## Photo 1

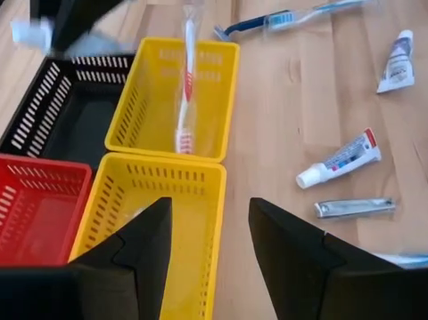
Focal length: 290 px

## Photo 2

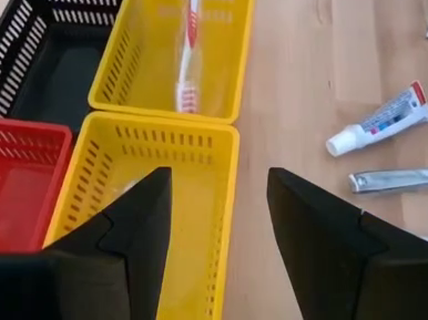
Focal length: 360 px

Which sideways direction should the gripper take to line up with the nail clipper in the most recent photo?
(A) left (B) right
(B)

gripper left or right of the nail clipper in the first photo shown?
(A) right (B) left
(B)

